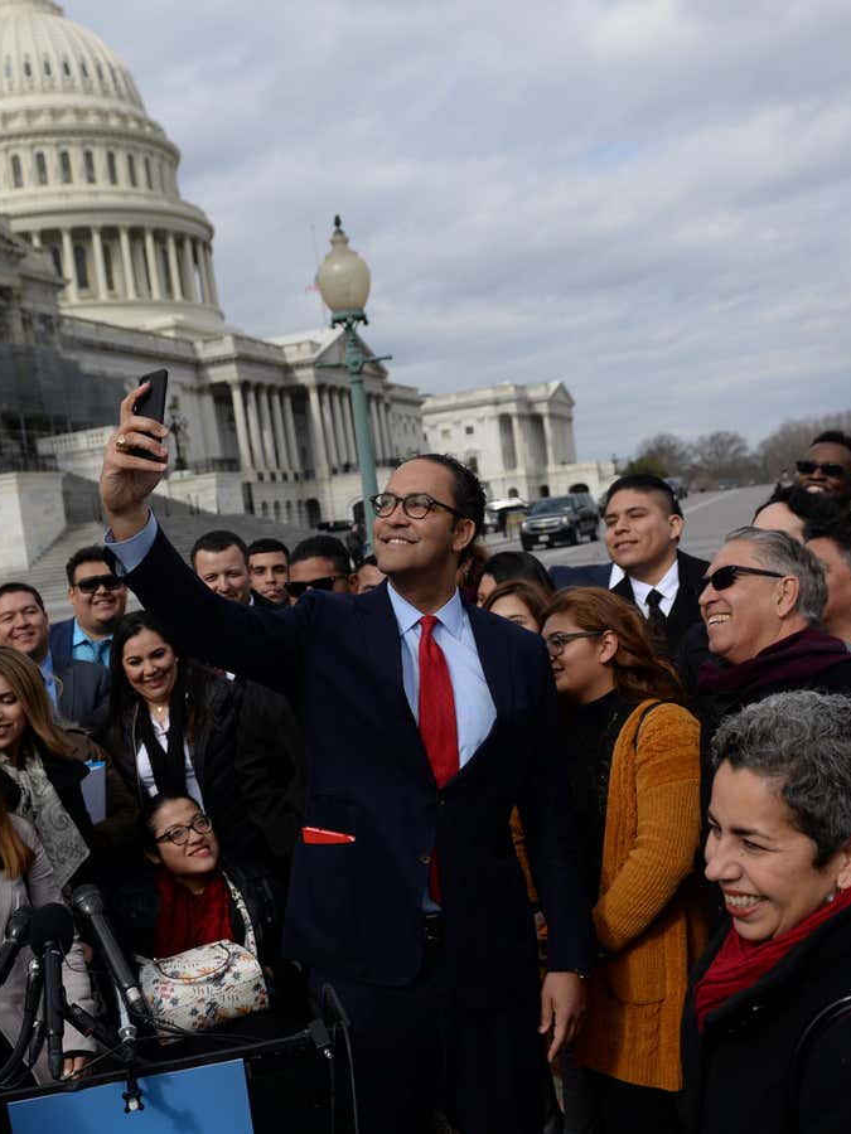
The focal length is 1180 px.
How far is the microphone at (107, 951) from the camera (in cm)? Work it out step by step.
Edge pixels: (79, 885), (139, 1018)
True size across the line of sight ≈ 36.0 cm
Apparent size = √((139 − 79)² + (1018 − 885)²) = 146 px
Depth = focal length × true size ÷ apparent size = 1180 × 36.0 ÷ 146 = 291.0 cm
